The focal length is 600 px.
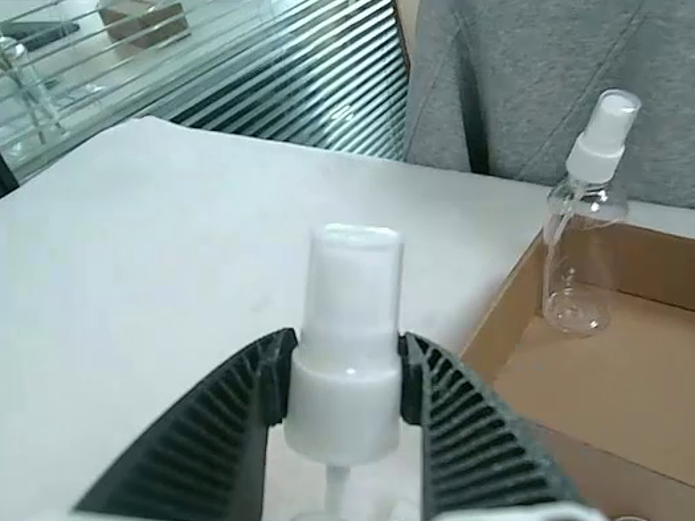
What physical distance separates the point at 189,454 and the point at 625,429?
0.333 m

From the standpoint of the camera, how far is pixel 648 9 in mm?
423

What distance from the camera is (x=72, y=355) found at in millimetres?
467

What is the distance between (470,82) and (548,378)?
0.911 feet

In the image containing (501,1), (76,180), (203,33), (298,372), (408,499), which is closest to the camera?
(298,372)

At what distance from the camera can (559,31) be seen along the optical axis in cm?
46.1

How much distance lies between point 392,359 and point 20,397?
0.405 meters

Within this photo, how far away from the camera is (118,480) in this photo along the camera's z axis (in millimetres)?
85

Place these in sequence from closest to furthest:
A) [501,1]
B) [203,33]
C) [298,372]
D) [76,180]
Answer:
[298,372] < [501,1] < [76,180] < [203,33]

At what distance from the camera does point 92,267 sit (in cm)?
55.8

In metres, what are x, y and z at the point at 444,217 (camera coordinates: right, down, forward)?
(0.091, -0.040, 0.558)

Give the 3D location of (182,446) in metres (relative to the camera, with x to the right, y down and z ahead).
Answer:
(-0.026, 0.029, 0.094)

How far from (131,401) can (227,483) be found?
360 mm

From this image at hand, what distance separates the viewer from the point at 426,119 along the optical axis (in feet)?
1.945

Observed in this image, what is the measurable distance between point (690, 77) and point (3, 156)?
0.751 m

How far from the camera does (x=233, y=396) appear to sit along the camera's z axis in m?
0.109

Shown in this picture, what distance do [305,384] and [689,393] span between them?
339 mm

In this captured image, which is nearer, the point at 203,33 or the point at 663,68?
the point at 663,68

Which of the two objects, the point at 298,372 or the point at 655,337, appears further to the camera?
the point at 655,337

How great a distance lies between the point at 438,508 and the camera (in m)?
0.084

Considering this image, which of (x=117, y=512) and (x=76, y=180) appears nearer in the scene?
(x=117, y=512)

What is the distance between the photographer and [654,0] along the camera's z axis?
0.419 metres

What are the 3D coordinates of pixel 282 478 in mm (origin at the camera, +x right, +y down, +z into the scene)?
(-40, 135, 370)
